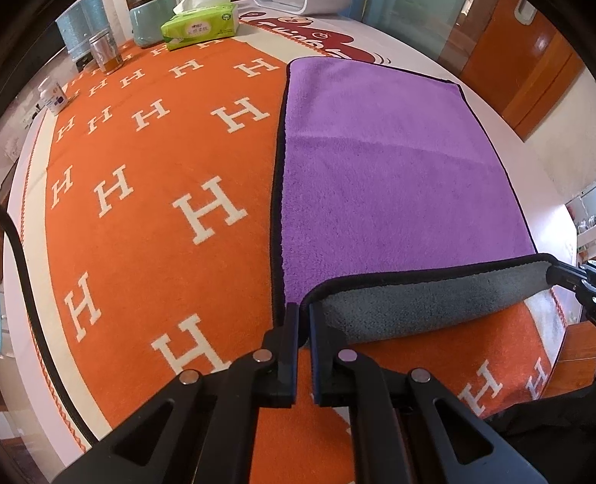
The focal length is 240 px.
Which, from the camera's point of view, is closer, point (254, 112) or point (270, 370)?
point (270, 370)

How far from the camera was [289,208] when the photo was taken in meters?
0.165

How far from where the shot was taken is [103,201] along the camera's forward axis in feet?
0.549

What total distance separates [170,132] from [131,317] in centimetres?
17.8

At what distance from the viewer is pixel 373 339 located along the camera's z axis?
0.131m

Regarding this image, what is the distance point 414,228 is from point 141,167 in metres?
0.248

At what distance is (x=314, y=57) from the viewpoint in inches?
9.60

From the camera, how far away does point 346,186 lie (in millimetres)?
174

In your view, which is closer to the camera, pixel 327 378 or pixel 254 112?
pixel 327 378

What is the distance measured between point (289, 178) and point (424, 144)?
0.488 feet

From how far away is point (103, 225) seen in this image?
0.159 m

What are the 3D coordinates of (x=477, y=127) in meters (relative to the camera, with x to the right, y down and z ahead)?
(0.256, -0.167, 0.233)

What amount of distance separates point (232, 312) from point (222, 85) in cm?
25.3

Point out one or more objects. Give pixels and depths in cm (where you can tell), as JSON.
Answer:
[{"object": "purple towel", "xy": [392, 163], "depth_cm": 18.6}, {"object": "blue-grey container", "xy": [80, 26]}, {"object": "teal canister", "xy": [147, 21]}, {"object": "small white bottle", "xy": [51, 96]}, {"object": "glass jar", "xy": [105, 55]}, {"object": "orange H-patterned cloth", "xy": [147, 205], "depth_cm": 16.7}]

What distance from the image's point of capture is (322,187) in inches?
6.79

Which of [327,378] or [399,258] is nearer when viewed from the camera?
[327,378]

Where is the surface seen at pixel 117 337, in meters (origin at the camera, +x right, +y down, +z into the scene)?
(-0.138, 0.071, 0.129)

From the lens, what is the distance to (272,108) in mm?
211
